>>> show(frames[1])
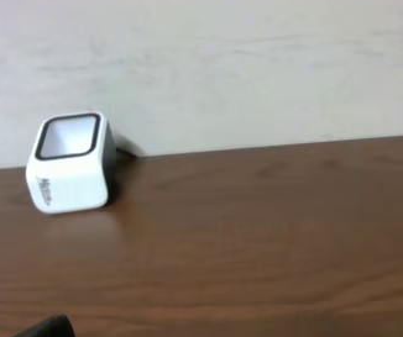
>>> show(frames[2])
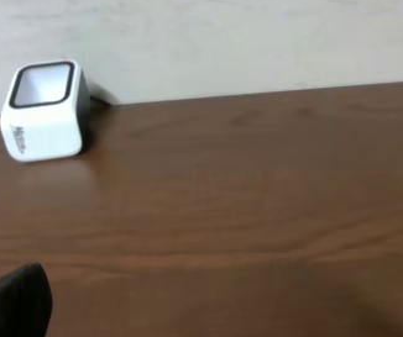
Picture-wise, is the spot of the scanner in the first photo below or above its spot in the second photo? below
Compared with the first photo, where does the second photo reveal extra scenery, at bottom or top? bottom
